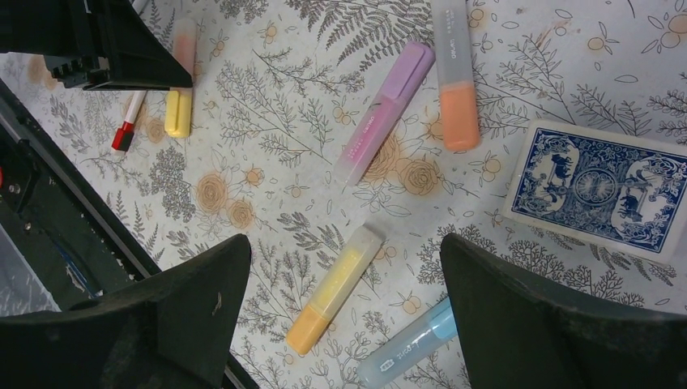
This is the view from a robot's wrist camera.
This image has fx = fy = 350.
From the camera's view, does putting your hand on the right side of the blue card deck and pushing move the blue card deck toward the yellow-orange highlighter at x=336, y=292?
yes

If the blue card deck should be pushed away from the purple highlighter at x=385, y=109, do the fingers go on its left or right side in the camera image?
left

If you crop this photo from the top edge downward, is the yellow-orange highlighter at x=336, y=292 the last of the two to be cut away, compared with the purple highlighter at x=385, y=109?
yes

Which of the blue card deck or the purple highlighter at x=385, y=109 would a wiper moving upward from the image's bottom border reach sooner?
the blue card deck

